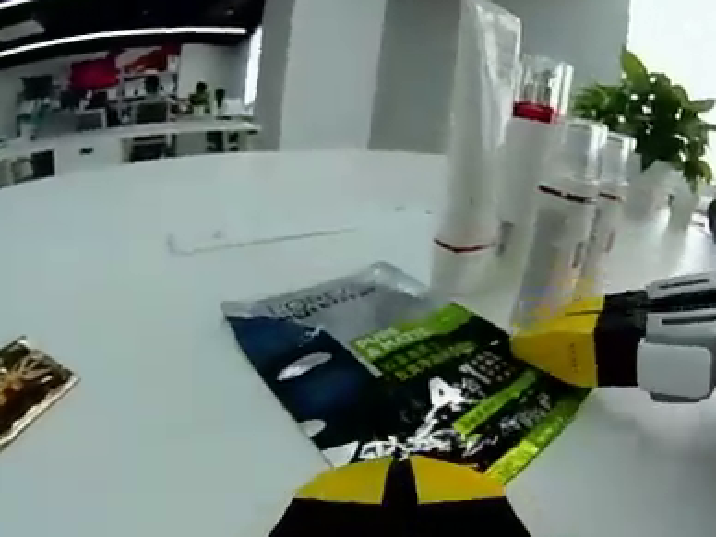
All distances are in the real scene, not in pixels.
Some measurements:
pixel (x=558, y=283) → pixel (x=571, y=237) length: 26mm
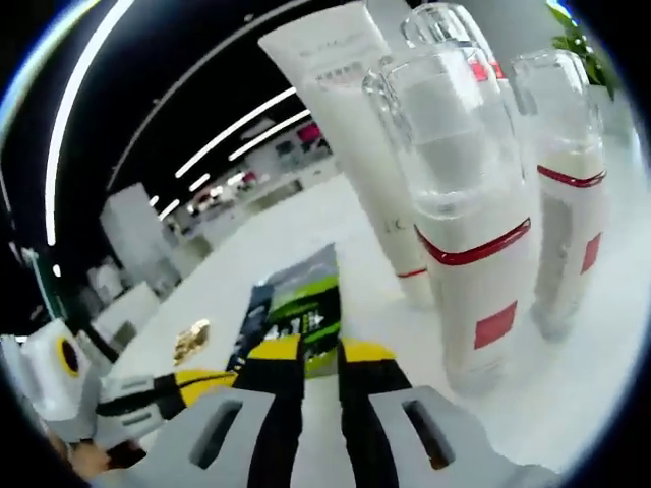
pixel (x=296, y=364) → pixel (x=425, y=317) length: 86mm
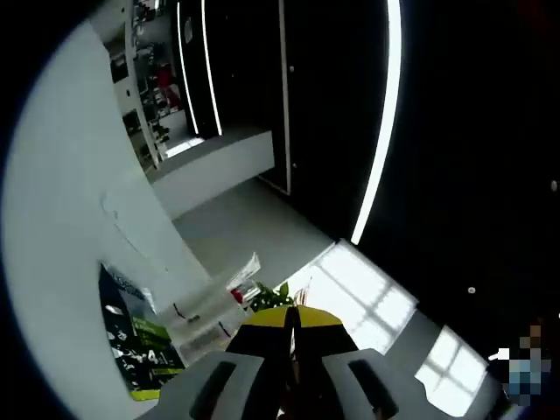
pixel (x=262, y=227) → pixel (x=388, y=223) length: 1827mm
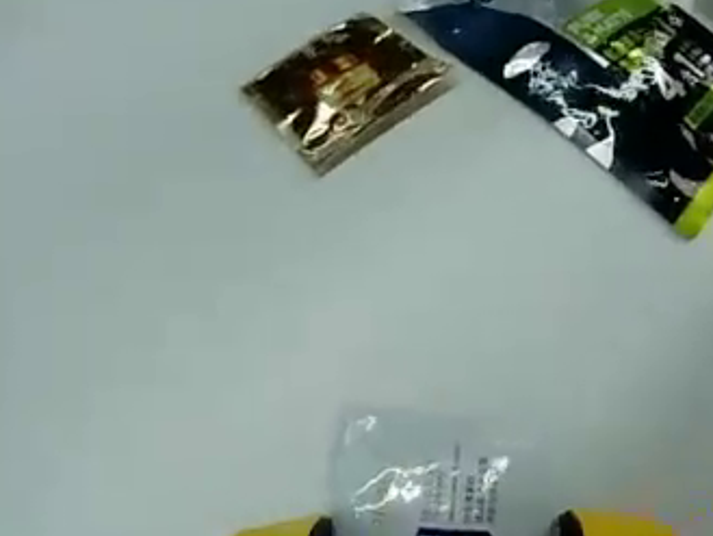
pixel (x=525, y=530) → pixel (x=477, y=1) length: 220mm
